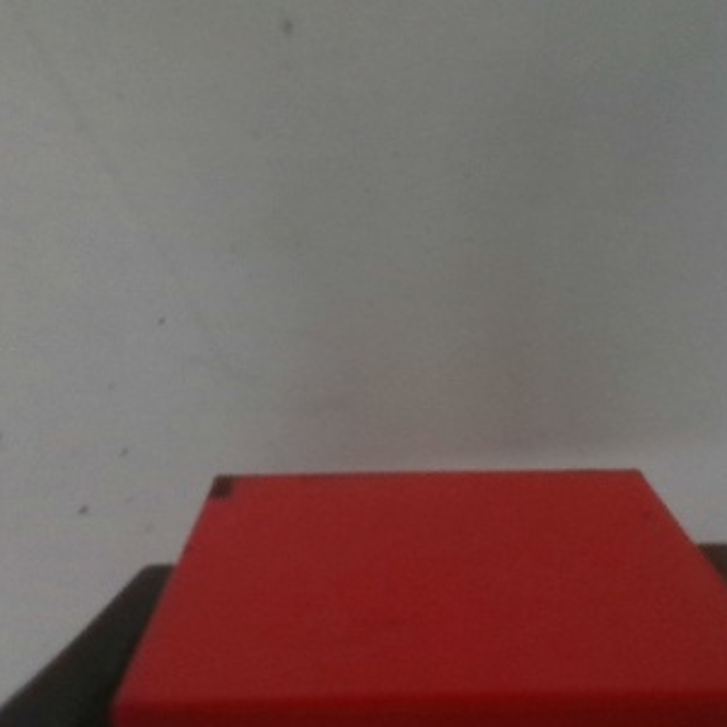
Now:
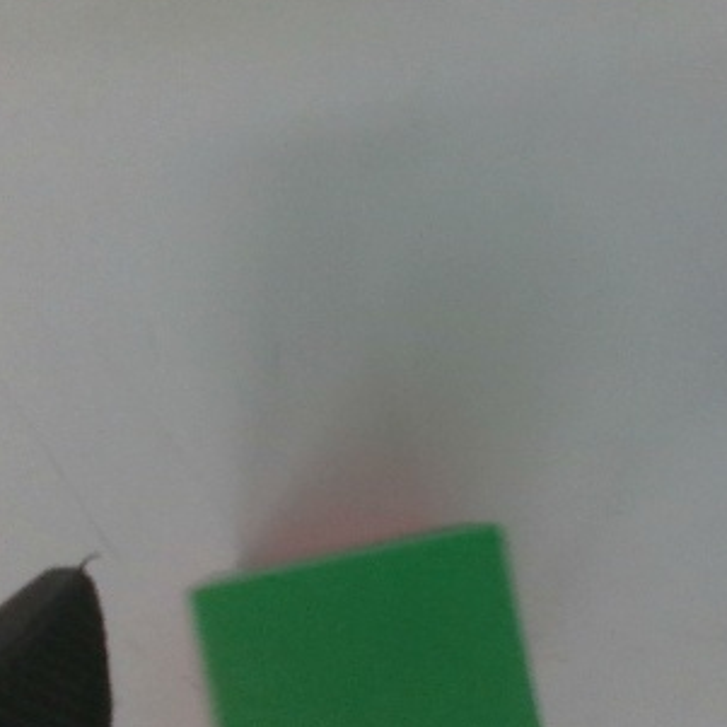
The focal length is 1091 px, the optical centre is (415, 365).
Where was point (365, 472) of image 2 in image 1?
[406, 198]
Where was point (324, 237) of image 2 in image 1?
out of view
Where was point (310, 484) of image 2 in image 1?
[310, 201]
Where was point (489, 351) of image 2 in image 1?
[659, 27]
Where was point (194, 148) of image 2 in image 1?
out of view
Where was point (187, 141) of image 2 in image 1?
out of view
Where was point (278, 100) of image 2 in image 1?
out of view
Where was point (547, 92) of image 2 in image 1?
out of view
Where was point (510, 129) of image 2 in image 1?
out of view
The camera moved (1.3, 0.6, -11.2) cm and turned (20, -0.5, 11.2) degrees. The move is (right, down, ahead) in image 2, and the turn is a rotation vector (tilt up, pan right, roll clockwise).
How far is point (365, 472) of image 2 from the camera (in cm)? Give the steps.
Match in image 1: (406, 198)
Lens distortion: small
With the camera's turn undone = (406, 198) rotated by (-20, 0.5, -11.2) degrees = (421, 585)
Disparity in y = 585 - 472 = 113 px
Pixels from centre = 585 - 365 = 220 px
Depth = (focal length × move down - pixels from centre × move ahead) / disparity = (1091 × 0.6 - 220 × (-11.2)) / 113 = (654.6 - (-2464)) / 113 = 3118.6 / 113 = 27.6 cm
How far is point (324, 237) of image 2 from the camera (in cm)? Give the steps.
Match in image 1: out of view, so can't triangulate
Depth by eye ≈ 27.7 cm
